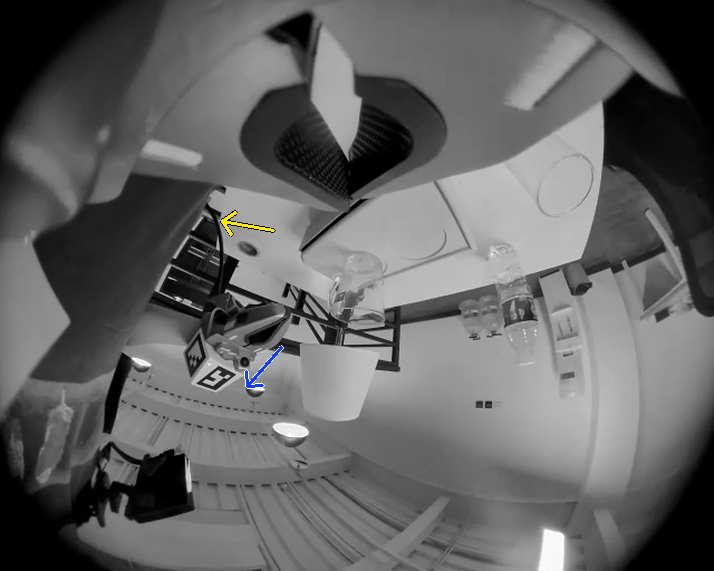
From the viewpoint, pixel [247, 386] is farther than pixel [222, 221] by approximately 2.7 m.
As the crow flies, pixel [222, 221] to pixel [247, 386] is 4.1 m.
